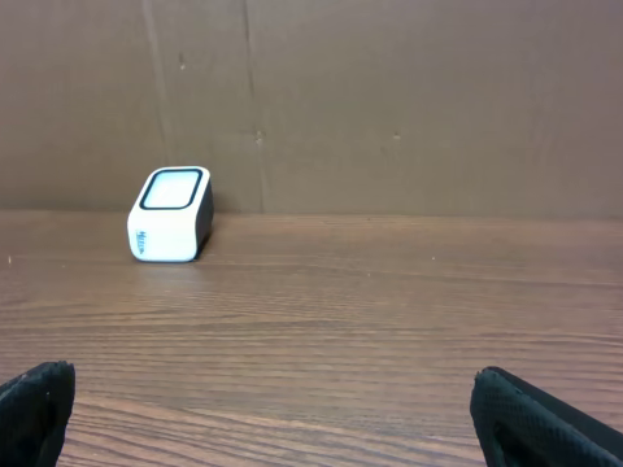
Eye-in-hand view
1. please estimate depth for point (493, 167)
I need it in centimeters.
59.2
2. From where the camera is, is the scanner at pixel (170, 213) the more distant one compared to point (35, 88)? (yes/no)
No.
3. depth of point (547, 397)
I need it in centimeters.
7.9
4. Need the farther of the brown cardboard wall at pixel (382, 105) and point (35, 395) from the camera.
brown cardboard wall at pixel (382, 105)
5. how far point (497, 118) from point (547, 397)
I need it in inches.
21.8
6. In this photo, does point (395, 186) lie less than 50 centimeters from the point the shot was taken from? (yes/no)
No.
